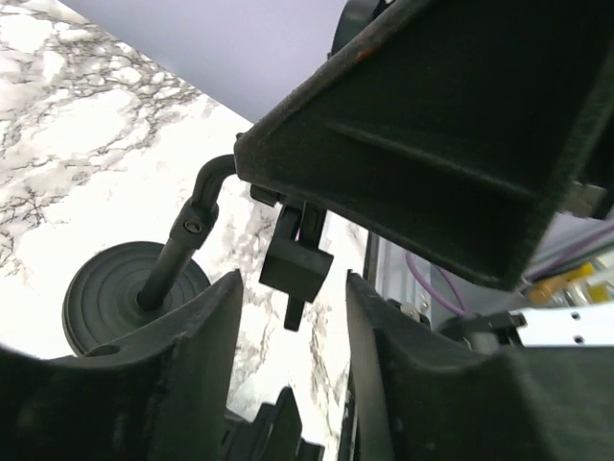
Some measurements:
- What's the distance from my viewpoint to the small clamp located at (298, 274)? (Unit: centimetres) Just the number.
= 13.8
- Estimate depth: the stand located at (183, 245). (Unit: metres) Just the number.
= 0.210
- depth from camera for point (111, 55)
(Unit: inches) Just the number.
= 16.3
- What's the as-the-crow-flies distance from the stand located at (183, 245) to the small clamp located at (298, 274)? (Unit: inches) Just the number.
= 3.9
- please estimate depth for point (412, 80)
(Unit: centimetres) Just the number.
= 7.3
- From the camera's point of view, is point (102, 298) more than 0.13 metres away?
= yes
